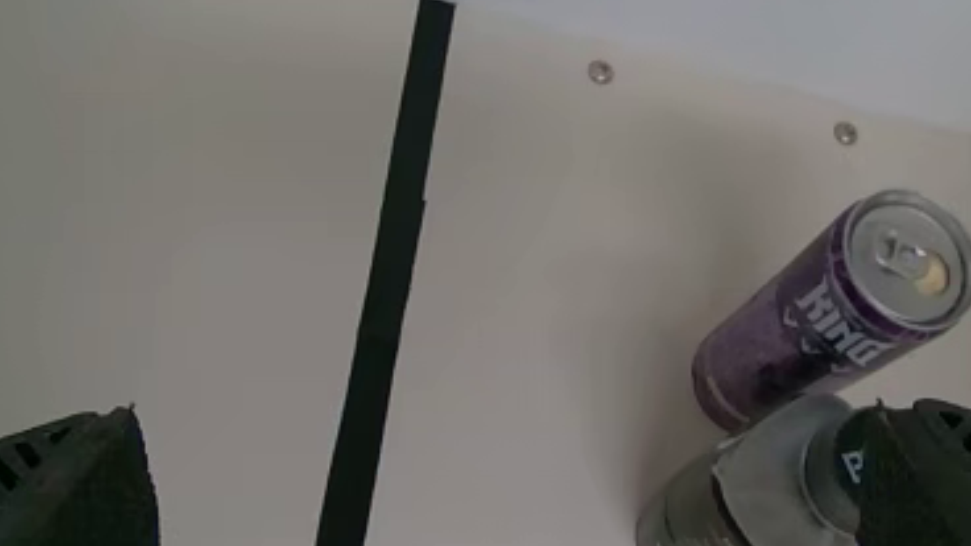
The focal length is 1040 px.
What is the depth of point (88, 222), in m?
0.451
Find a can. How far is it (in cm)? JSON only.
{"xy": [887, 275], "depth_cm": 36.3}
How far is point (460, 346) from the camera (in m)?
0.476
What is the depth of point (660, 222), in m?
0.522
